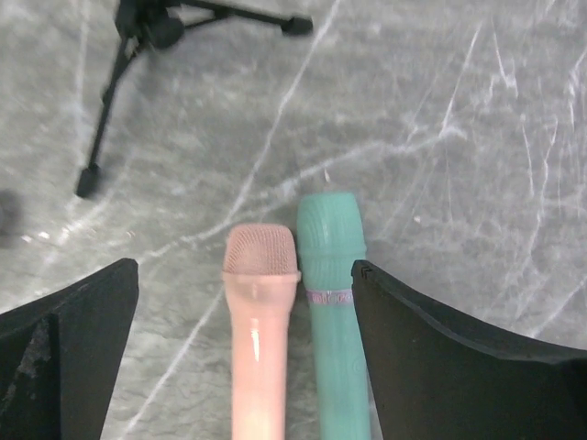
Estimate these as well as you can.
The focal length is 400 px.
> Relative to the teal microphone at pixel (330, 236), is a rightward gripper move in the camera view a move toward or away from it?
toward
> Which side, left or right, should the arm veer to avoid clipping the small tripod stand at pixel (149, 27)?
right
